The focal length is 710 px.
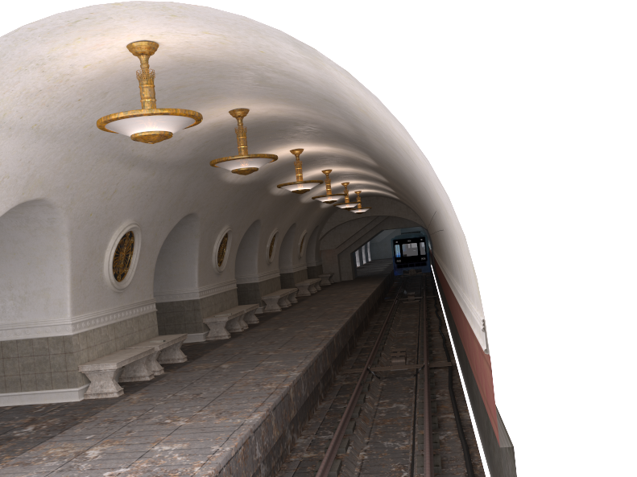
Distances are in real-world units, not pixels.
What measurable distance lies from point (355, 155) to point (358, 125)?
615 cm

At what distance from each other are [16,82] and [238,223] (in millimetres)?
12198

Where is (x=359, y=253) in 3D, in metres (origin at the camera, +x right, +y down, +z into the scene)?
(3.31, 1.24, 57.77)

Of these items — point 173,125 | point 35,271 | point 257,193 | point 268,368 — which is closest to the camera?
point 173,125

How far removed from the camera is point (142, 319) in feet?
42.5

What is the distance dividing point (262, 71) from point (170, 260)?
922 cm

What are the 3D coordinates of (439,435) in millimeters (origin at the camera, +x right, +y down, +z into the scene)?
(1759, 2874, 10422)

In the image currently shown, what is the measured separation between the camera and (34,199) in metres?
8.83

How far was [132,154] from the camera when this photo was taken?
33.8ft

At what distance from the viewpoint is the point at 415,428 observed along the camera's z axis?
11.0 m

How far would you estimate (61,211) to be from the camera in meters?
9.59

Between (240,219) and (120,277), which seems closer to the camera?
(120,277)

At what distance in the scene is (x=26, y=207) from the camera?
940cm

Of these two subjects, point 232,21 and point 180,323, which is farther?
point 180,323

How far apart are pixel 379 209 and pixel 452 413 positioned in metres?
23.0

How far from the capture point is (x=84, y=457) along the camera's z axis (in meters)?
7.21

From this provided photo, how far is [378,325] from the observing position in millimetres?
24655

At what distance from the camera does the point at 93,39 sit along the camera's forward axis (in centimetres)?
649

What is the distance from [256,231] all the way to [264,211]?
105 cm

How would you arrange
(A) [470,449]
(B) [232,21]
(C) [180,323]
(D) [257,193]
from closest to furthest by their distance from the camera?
(B) [232,21] < (A) [470,449] < (C) [180,323] < (D) [257,193]

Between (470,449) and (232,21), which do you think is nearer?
(232,21)

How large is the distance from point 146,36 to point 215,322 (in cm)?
1047

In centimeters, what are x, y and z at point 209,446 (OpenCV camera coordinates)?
(-110, 210, 718)
